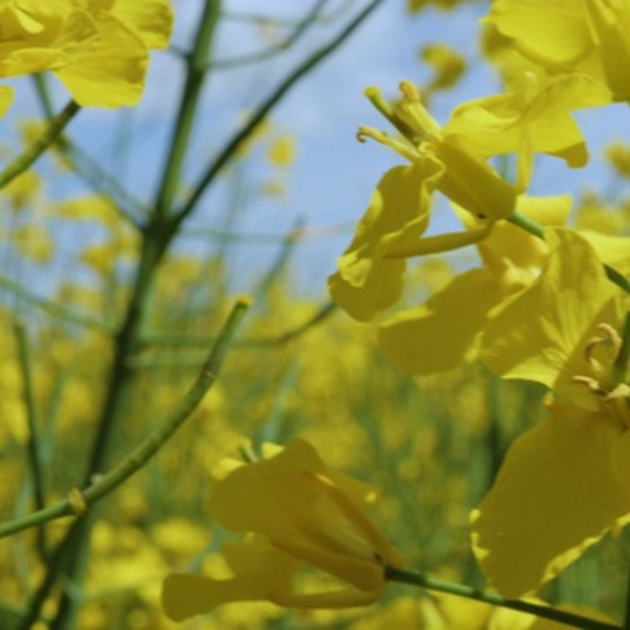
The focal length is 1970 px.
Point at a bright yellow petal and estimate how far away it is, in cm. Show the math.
Location: (548, 501)
Endpoints: (494, 587), (601, 415)
Size in the image = √((601 − 494)² + (587 − 415)²) = 203 px
True size ≈ 1.1 cm
Depth = focal length × true size ÷ size in the image = 1970 × 1.1 ÷ 203 = 10.7 cm
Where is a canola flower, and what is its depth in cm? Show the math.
Location: (289, 538)
Endpoints: (165, 580), (368, 517)
Size in the image = √((368 − 165)² + (580 − 517)²) = 213 px
True size ≈ 1.3 cm
Depth = focal length × true size ÷ size in the image = 1970 × 1.3 ÷ 213 = 12.0 cm
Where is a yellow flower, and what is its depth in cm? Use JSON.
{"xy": [623, 422], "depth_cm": 11.5}
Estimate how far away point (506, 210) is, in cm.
11.9
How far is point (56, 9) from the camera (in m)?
0.11
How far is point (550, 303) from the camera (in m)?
0.11
